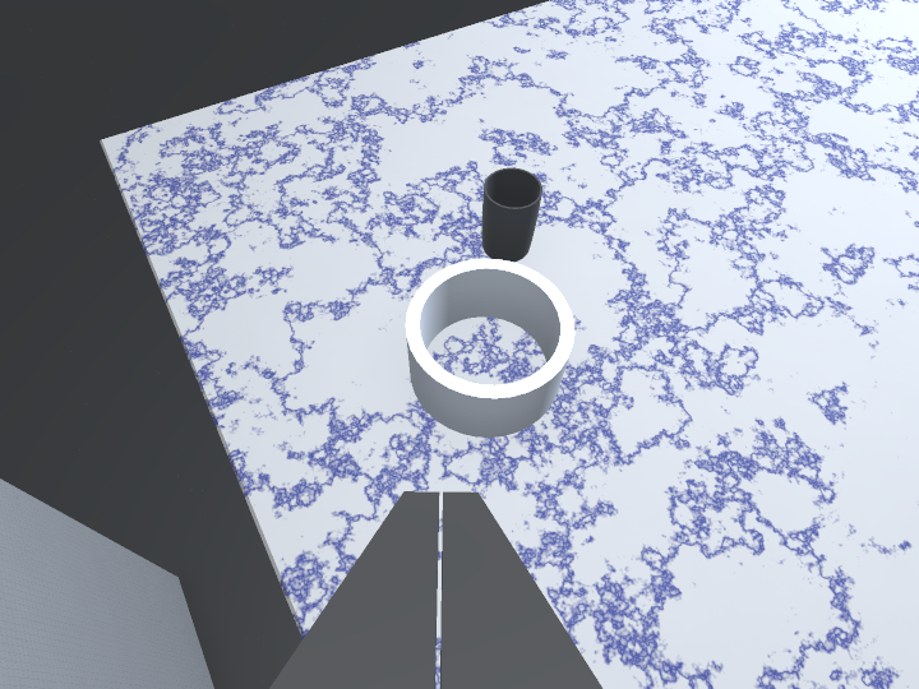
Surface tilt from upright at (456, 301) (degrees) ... 0°
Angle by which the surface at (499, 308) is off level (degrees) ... 90°
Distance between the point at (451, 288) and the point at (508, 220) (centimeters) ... 6 centimeters
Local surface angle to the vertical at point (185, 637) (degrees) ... 0°
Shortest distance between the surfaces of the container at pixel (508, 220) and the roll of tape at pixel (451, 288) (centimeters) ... 4 centimeters
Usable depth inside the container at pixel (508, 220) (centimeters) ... 4 centimeters
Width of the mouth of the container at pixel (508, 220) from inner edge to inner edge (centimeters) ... 3 centimeters
